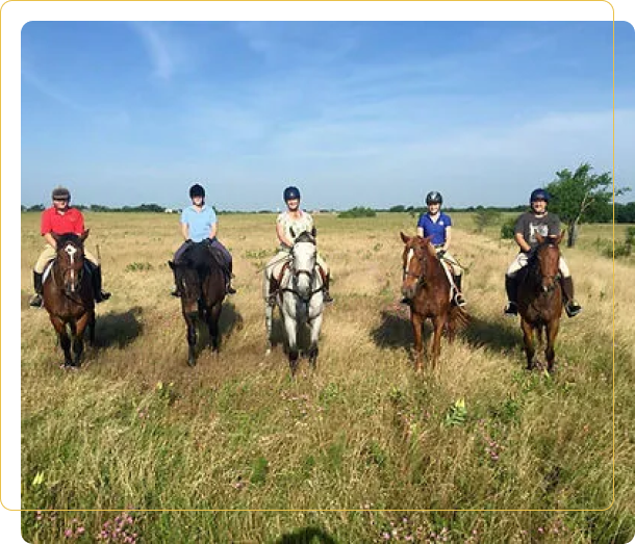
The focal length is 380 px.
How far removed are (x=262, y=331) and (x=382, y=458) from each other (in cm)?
558

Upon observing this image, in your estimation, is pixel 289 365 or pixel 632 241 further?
pixel 632 241

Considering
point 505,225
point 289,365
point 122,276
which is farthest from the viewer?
point 505,225

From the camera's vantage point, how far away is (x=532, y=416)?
513 cm

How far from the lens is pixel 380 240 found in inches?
1484

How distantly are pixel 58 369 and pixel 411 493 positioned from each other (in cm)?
612

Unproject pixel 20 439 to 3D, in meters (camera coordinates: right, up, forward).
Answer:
(-3.00, -1.69, 3.84)

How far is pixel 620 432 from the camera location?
16.5 feet

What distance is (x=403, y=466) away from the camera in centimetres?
422

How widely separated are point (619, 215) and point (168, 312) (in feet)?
300

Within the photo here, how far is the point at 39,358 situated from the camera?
714cm

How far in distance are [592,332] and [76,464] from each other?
996cm

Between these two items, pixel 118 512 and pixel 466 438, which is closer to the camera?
pixel 118 512

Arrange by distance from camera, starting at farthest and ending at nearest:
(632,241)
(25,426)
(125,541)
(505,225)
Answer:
1. (505,225)
2. (632,241)
3. (25,426)
4. (125,541)

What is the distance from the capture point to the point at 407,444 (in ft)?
14.7

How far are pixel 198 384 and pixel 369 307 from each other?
665 centimetres

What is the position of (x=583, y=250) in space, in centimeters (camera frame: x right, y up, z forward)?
(2345, 193, 3353)

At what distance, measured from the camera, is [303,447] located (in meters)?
4.50

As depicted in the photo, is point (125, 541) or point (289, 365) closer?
point (125, 541)

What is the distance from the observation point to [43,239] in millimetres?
32844

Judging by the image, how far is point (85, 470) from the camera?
152 inches

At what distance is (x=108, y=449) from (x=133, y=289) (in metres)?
12.0

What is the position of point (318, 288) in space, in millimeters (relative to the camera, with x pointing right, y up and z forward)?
(10, -322, 7359)
